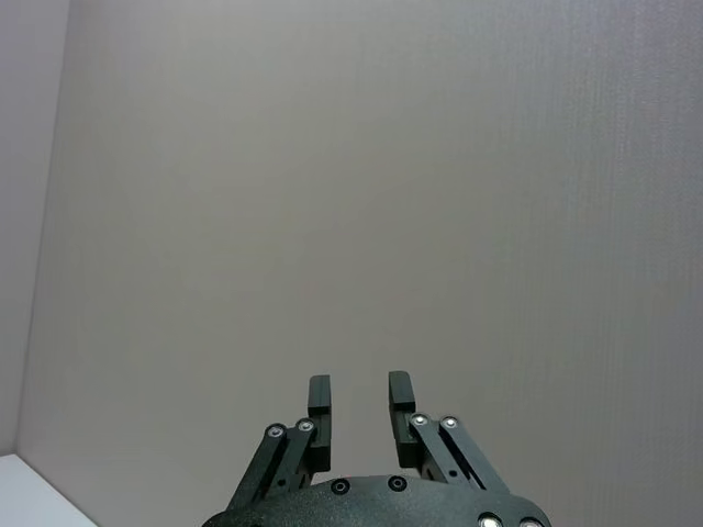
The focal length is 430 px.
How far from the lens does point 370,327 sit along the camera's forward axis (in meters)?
0.288

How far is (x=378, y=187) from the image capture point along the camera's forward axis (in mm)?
292

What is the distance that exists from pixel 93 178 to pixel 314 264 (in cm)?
38.1

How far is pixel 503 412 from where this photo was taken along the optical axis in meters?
0.233

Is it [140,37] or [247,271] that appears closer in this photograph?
[247,271]

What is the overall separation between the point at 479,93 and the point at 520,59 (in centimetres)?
2.7

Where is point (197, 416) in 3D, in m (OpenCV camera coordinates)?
(-0.136, 0.138, 0.388)

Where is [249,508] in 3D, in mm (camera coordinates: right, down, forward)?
(-23, 57, 100)

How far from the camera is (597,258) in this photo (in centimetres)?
21.1

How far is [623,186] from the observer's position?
0.677 feet

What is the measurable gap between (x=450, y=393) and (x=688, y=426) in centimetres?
10.9

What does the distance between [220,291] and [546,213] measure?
0.272 meters

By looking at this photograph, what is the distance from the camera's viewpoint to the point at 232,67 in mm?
391

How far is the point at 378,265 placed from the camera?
0.288 meters

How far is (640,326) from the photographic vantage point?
0.199m

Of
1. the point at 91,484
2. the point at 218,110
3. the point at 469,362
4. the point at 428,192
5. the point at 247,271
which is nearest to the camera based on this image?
the point at 469,362

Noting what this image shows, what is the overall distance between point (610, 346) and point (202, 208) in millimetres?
341

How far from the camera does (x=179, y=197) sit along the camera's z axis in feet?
1.399

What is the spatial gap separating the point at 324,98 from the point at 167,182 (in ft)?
0.681

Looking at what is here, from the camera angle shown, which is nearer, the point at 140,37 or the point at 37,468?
the point at 140,37

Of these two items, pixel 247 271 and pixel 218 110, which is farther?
pixel 218 110

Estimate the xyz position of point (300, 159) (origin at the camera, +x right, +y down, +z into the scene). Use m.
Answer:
(-0.037, -0.081, 0.336)

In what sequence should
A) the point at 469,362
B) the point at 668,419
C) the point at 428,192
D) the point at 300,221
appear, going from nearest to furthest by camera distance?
the point at 668,419 → the point at 469,362 → the point at 428,192 → the point at 300,221
